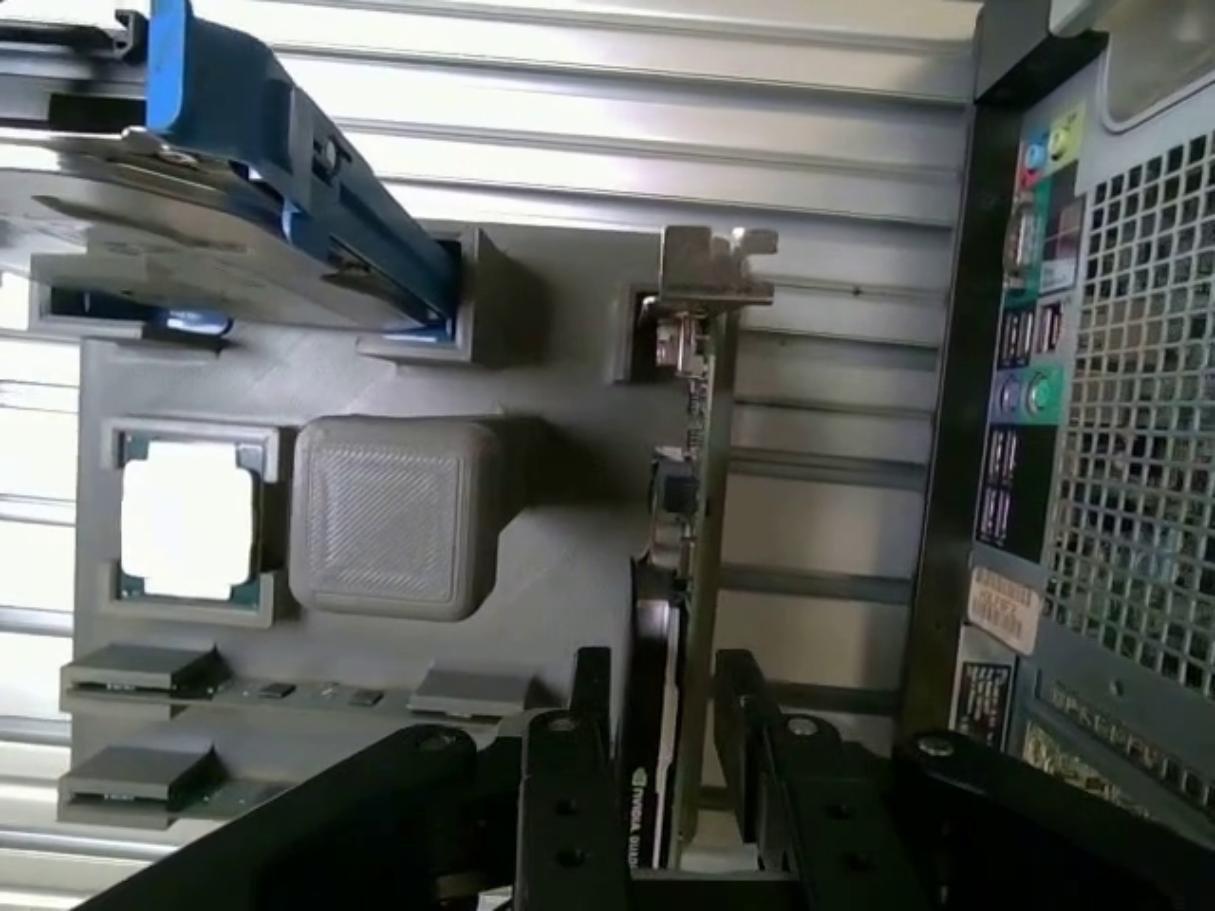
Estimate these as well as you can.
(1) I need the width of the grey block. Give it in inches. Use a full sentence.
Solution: The span of the grey block from edge to edge is 1.2 in.
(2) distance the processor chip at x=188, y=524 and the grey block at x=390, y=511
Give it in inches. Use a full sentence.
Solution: The real-world distance between the processor chip and the grey block is approximately 6.5 in.
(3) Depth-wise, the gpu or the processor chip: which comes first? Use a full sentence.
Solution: Between the gpu and the processor chip, the lens is nearest to the gpu.
